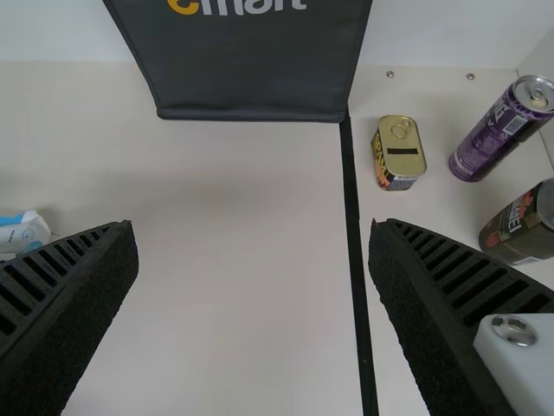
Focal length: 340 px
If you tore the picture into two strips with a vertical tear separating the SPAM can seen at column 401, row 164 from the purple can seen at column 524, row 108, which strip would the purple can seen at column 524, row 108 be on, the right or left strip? Right
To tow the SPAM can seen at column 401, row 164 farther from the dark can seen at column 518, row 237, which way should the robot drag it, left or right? Left
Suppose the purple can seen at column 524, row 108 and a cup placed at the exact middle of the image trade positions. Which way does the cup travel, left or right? Right
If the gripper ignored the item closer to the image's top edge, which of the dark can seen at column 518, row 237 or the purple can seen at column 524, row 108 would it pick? The dark can
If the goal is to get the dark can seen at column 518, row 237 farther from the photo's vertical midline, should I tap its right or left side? Left
